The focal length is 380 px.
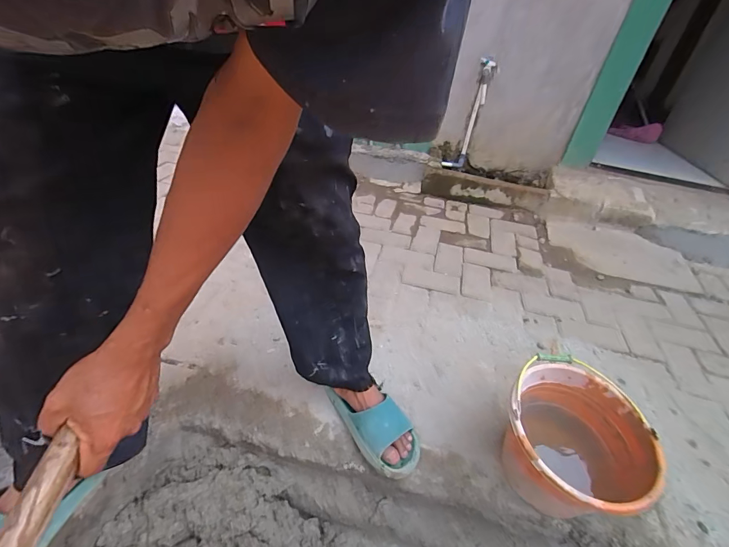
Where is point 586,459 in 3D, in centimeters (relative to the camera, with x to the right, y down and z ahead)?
(50.0, 41.9, 85.1)

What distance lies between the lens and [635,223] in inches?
71.67

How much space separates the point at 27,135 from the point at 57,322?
23.7cm

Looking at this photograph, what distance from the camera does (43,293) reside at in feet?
1.537

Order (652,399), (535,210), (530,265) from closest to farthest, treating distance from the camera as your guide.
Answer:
(652,399) → (530,265) → (535,210)

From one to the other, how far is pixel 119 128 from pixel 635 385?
1319mm

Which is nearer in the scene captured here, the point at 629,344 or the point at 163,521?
the point at 163,521

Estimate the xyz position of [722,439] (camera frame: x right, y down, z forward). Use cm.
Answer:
(92.2, 42.8, 97.2)

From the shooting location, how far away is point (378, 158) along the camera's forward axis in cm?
220.5

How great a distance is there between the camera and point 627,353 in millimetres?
1154

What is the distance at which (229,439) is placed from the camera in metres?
0.859

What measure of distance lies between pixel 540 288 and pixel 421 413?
78.1cm

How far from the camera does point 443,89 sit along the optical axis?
248mm

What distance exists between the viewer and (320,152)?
0.550 metres

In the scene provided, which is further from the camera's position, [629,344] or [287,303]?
[629,344]

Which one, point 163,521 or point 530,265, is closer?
point 163,521

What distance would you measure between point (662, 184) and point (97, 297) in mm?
2310

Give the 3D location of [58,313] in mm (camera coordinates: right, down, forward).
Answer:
(-399, 52, 492)

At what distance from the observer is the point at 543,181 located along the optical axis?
2.120 meters

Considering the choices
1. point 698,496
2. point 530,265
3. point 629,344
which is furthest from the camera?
point 530,265

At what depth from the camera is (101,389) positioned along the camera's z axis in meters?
0.351

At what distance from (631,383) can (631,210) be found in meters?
1.106

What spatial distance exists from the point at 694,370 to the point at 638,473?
0.640 m
